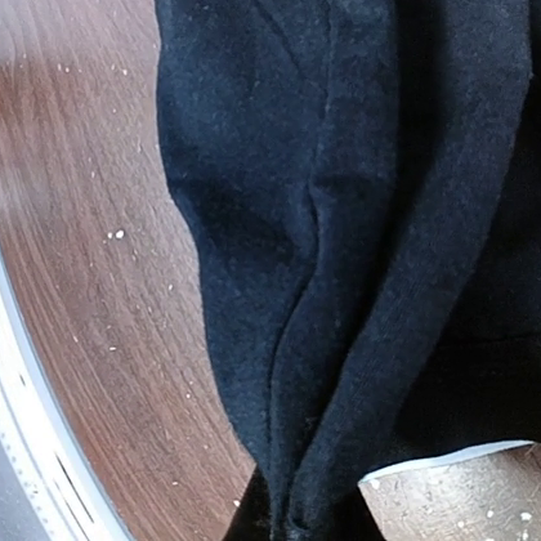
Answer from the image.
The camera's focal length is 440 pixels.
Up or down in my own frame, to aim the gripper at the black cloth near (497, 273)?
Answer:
up
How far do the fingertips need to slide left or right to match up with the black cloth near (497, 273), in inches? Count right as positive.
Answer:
1.7
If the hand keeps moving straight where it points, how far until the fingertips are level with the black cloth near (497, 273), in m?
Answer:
0.015
